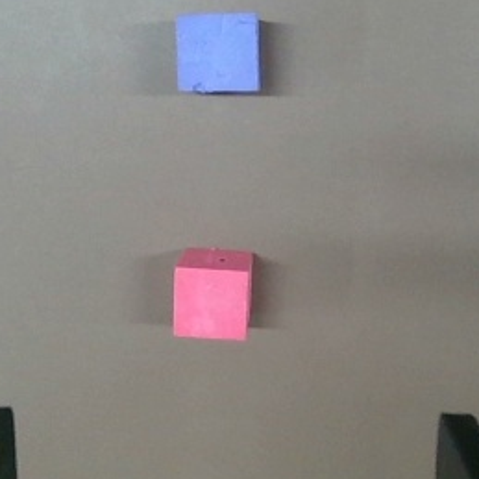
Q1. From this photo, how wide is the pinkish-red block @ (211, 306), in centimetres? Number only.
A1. 6.3

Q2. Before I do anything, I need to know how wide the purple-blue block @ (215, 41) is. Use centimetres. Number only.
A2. 6.1

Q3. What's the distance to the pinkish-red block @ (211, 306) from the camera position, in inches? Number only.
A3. 22.8

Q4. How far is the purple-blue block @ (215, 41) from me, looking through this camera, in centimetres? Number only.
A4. 54.6

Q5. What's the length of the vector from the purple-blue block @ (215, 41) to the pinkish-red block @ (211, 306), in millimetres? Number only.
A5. 210

